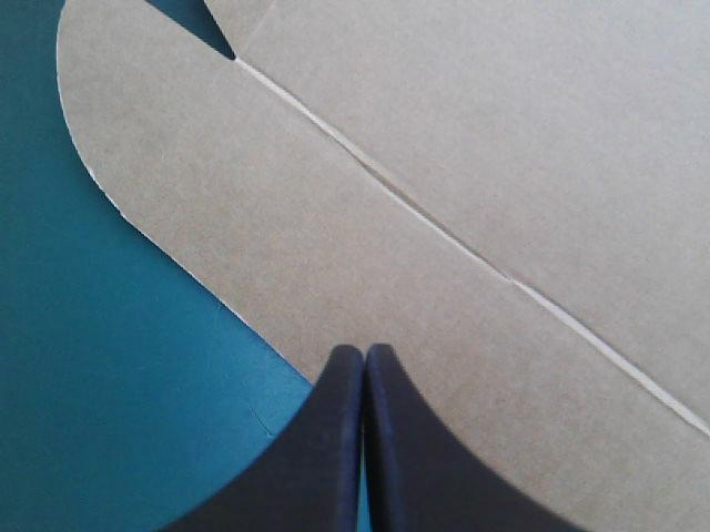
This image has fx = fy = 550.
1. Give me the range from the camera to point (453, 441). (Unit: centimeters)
8.0 cm.
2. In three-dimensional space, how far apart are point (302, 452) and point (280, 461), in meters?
0.004 m.
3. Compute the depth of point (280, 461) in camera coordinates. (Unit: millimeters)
75 mm.
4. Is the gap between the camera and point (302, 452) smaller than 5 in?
Yes.
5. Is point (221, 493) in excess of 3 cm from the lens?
Yes.
